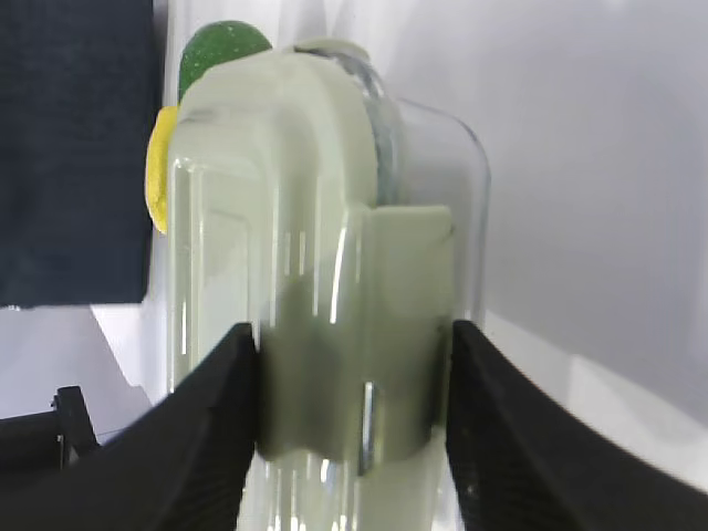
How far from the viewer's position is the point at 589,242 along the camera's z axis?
122 millimetres

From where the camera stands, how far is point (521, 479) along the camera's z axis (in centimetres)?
7.0

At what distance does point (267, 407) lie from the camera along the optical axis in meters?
0.108

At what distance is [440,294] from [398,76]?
9.3cm

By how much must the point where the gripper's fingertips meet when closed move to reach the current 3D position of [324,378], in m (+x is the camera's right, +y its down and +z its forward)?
(-0.005, -0.001, -0.022)

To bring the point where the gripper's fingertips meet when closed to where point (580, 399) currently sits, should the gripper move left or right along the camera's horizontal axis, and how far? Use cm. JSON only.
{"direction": "right", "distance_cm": 5.3}

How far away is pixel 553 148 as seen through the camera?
12.8cm

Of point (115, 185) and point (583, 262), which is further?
point (115, 185)

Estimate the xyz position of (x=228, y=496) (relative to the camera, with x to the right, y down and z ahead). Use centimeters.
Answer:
(-2.1, 4.1, 8.9)

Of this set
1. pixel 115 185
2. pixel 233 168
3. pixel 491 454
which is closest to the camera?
pixel 491 454

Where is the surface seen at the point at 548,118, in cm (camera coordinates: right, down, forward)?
(4.5, -3.0, 12.9)

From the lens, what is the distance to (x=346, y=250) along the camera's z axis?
9.4 centimetres

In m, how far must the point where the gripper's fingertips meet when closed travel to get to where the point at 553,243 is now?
0.055

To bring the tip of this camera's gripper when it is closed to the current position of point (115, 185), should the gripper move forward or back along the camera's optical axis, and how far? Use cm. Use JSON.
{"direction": "forward", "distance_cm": 22.7}

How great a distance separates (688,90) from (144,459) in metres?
0.112

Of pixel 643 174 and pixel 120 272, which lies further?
pixel 120 272

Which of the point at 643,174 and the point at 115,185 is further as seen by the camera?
the point at 115,185

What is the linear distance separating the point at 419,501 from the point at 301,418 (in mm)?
30

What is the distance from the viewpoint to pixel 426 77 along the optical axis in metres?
0.161

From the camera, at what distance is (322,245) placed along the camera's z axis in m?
0.098

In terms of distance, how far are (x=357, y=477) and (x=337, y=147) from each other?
0.060 m

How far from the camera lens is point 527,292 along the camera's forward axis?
0.449 ft

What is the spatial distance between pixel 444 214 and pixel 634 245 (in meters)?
0.044

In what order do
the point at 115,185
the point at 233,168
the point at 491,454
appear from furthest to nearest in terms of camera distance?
the point at 115,185 → the point at 233,168 → the point at 491,454

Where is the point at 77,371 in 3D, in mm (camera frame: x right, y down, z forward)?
(-648, 293, 1275)

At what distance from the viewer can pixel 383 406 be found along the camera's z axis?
0.099 m

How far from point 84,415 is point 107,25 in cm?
53.1
